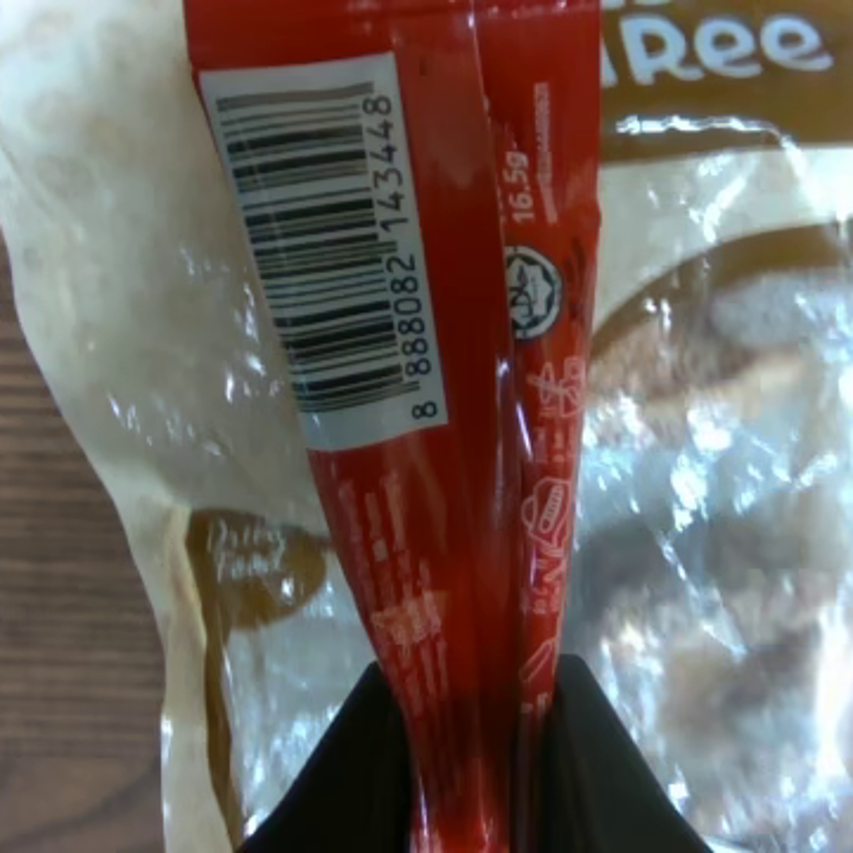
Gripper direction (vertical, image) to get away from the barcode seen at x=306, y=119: down.
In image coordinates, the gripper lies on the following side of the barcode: right.
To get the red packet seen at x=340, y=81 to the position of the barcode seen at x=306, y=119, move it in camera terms 0.3 centimetres left, 0.3 centimetres down and 0.1 centimetres forward.
